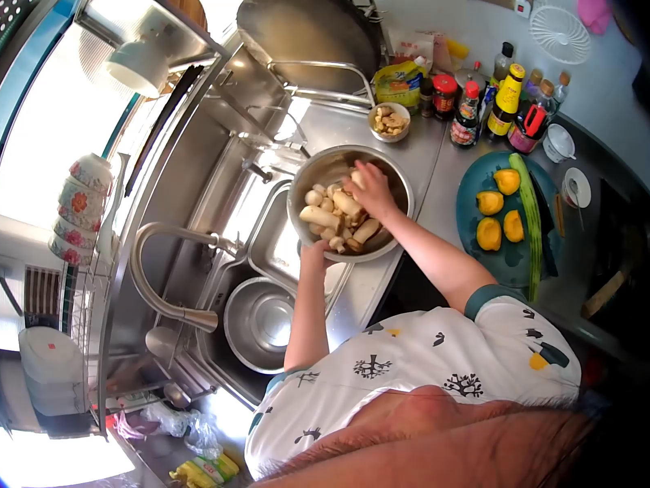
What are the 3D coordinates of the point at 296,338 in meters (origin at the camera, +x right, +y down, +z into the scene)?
(-0.053, 0.185, 0.461)

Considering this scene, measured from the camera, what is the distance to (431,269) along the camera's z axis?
1.363 feet

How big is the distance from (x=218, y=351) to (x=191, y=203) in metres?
0.571

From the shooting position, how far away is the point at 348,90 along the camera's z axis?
2.217 feet

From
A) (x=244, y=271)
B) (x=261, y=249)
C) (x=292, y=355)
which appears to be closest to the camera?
(x=292, y=355)

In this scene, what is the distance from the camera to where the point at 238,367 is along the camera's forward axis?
0.838 metres

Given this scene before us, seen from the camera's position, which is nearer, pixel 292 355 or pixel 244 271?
pixel 292 355

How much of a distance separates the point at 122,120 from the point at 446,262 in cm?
70.7

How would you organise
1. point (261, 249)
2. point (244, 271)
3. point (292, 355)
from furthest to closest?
point (244, 271) → point (261, 249) → point (292, 355)

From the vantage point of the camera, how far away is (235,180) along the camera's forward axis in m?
0.810

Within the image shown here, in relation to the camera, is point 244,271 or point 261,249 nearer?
point 261,249

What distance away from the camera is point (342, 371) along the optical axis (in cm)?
30.3

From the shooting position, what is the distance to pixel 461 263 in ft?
1.171

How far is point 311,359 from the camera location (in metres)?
0.441

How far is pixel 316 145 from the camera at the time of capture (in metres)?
0.724

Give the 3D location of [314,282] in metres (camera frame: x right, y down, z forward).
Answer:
(-0.020, 0.076, 0.486)

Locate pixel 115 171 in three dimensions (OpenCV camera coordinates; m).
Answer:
(-0.406, -0.138, 0.345)

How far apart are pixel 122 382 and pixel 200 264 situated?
55.1cm

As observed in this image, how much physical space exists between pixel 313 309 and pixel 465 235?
40.2 cm

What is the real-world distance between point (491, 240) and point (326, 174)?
0.441 m

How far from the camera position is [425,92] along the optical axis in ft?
1.718

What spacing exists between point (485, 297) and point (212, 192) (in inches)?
29.41
